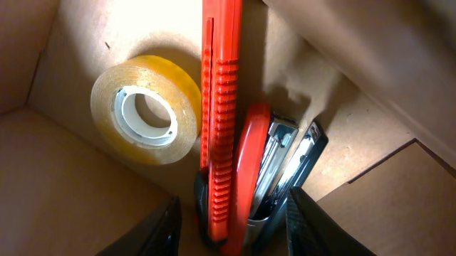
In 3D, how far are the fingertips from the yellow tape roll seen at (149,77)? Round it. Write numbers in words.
Seven centimetres
